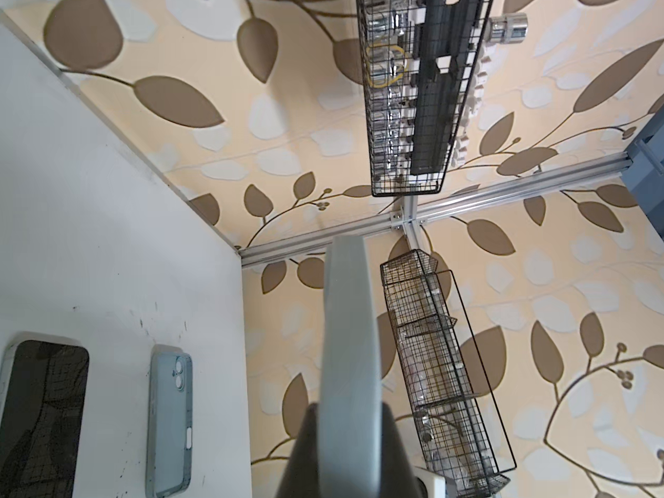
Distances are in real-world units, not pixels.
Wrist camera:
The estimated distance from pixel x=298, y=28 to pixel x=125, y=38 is 197 millimeters.
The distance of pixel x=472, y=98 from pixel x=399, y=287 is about 485 millimeters.
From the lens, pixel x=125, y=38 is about 396 millimeters away.
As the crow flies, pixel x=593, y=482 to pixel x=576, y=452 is 44 millimeters.
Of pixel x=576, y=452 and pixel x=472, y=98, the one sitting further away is pixel x=576, y=452.
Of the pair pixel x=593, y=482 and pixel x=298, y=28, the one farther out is pixel x=593, y=482.
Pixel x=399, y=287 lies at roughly 760 millimeters from the camera.
